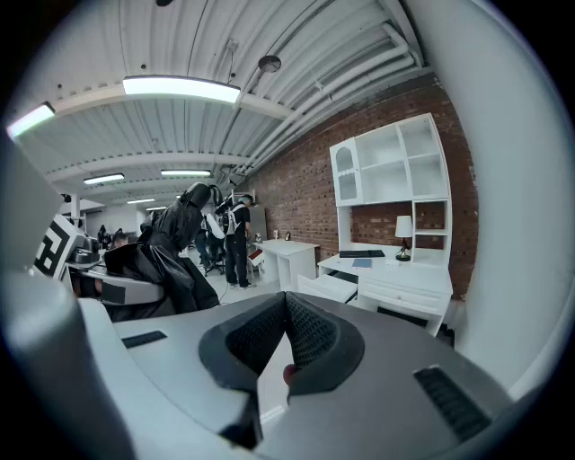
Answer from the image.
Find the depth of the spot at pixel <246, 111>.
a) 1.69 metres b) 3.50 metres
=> a
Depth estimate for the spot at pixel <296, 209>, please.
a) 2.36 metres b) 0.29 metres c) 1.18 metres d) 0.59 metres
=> a
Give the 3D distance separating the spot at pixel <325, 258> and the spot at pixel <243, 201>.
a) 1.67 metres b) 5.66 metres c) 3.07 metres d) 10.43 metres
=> a
